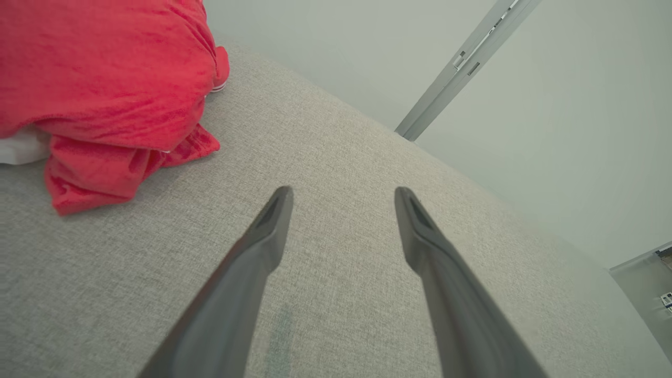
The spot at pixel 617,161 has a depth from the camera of 68.7 centimeters.
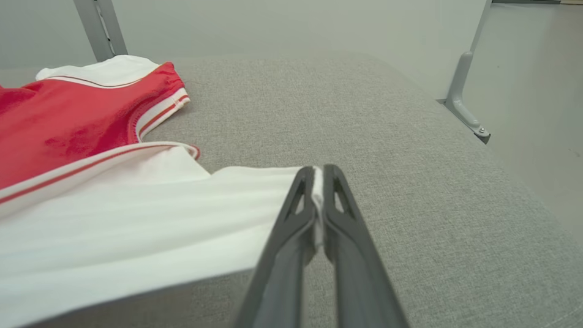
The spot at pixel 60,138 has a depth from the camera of 25.5 centimeters.
